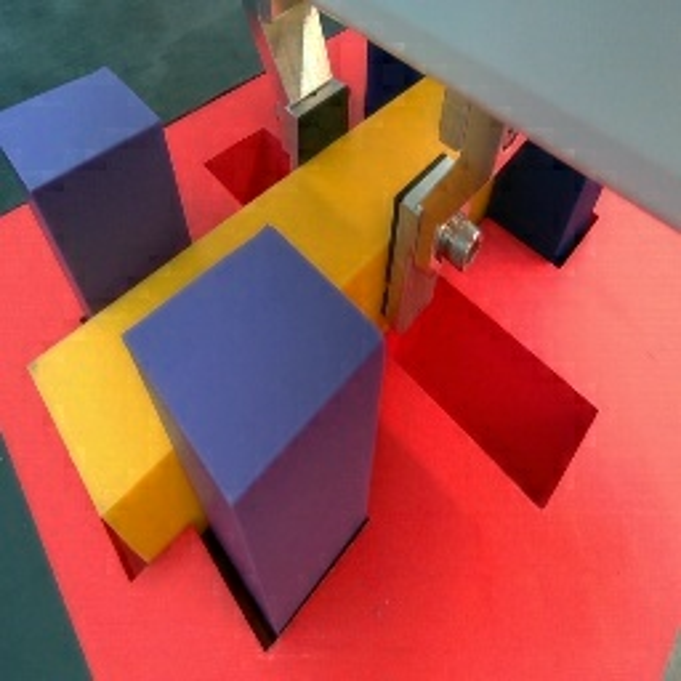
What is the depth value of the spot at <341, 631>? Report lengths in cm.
9.5

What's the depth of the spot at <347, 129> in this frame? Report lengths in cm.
14.1

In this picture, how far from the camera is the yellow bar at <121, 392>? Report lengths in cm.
8.9

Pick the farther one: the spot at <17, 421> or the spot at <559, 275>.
spot at <559, 275>

